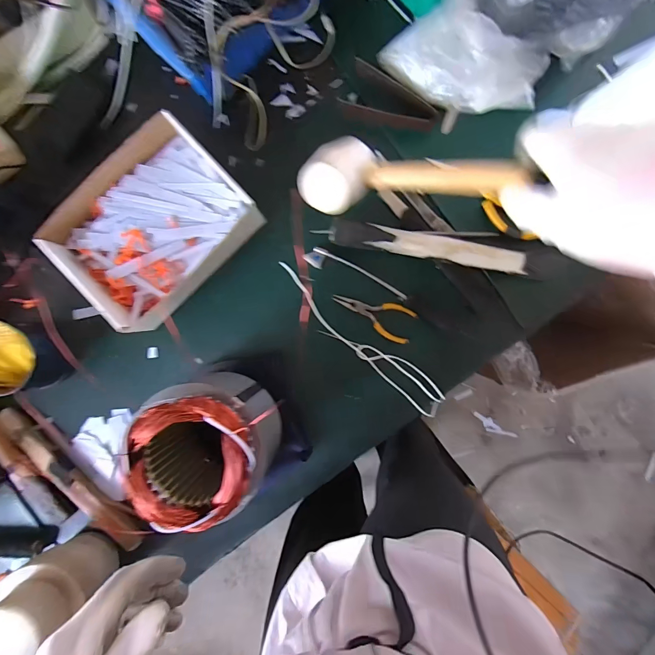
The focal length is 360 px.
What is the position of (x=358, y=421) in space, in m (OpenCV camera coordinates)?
(0.047, 0.141, 0.543)

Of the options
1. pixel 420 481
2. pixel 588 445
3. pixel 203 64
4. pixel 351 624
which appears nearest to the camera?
pixel 351 624

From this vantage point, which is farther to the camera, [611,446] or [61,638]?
[611,446]

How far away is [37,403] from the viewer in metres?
0.530

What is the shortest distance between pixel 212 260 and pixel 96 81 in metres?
0.353

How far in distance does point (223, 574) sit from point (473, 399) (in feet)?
3.615

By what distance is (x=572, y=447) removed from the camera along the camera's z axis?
1291 mm

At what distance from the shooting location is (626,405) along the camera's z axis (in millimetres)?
1303

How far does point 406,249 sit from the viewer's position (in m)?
0.489

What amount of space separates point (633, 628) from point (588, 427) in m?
0.685

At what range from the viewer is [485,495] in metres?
1.305

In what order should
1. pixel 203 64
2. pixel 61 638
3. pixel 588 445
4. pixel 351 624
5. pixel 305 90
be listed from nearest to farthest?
pixel 61 638
pixel 351 624
pixel 203 64
pixel 305 90
pixel 588 445

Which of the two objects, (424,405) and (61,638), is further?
(424,405)

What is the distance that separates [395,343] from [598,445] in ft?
4.040

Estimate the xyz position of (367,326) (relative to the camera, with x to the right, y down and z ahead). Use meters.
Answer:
(0.058, -0.001, 0.534)

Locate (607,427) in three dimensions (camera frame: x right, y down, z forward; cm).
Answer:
(100.8, 36.2, 130.8)

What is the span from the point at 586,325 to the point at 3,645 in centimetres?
120.9

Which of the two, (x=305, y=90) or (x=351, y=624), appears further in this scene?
(x=305, y=90)

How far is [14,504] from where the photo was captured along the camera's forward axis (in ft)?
1.802

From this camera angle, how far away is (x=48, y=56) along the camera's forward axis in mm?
509

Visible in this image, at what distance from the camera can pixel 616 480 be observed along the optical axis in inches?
51.50

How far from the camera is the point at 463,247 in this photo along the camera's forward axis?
48.8 cm

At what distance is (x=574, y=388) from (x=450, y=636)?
4.061 feet
